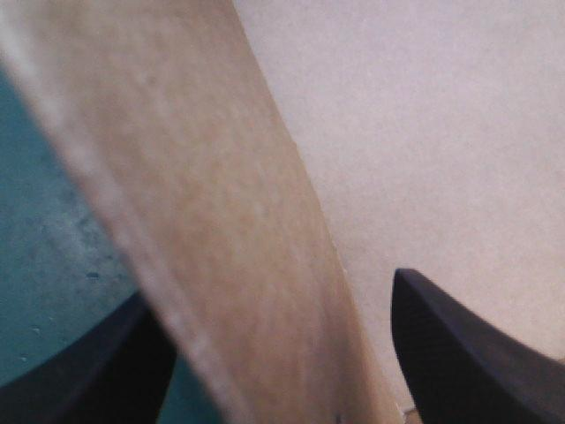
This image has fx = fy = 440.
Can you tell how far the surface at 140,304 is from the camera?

3.9 inches

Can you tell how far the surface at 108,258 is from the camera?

5.8 inches

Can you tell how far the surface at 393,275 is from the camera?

6.1 inches

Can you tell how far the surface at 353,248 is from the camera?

6.0 inches

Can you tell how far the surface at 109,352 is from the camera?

3.1 inches

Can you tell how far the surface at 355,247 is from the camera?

6.0 inches

